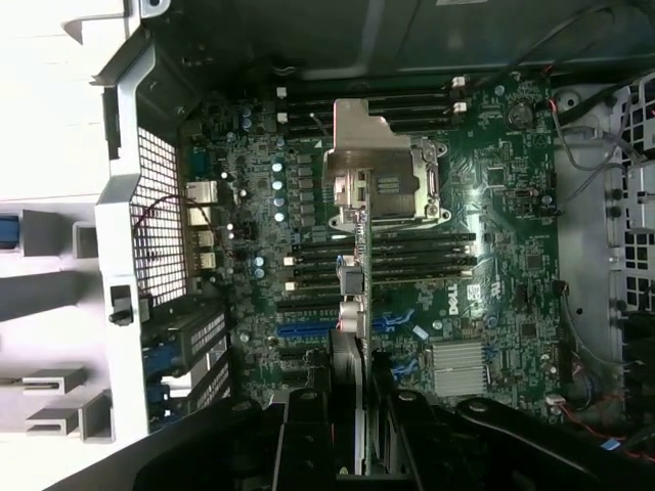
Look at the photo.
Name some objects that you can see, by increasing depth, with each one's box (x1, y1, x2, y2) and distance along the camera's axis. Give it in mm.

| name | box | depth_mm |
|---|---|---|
| silver heatsink | [433, 342, 486, 397] | 338 |
| green motherboard | [184, 74, 561, 417] | 343 |

